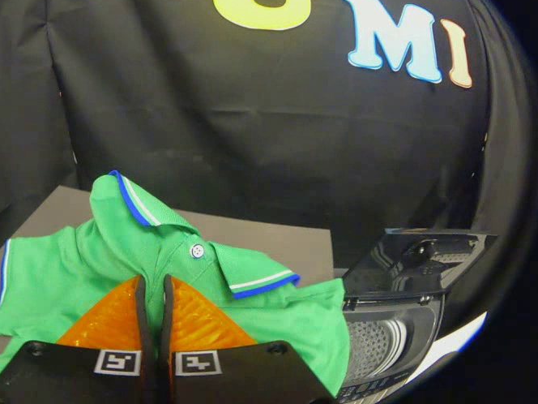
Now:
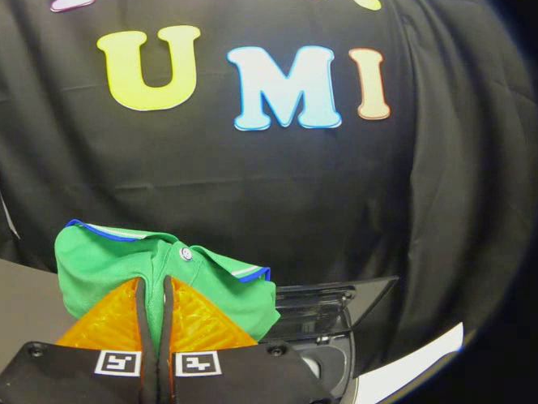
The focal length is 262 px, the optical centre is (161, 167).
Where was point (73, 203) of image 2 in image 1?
[155, 126]
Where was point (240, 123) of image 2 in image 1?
[353, 58]
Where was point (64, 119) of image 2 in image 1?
[157, 30]
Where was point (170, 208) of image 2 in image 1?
[269, 139]
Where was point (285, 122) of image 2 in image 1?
[395, 66]
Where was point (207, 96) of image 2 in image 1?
[321, 26]
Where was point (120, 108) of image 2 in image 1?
[224, 23]
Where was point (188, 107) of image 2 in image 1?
[301, 33]
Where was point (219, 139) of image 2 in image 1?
[331, 72]
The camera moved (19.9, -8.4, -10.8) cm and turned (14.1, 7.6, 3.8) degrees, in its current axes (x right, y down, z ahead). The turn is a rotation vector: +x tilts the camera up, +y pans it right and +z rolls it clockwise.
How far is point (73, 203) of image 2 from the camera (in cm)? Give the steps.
Match in image 1: (155, 126)
Lens distortion: too large to triangulate
Estimated depth ≈ 89.4 cm
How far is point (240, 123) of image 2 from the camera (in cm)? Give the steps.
Match in image 1: (353, 58)
Lens distortion: too large to triangulate
Estimated depth ≈ 78.2 cm
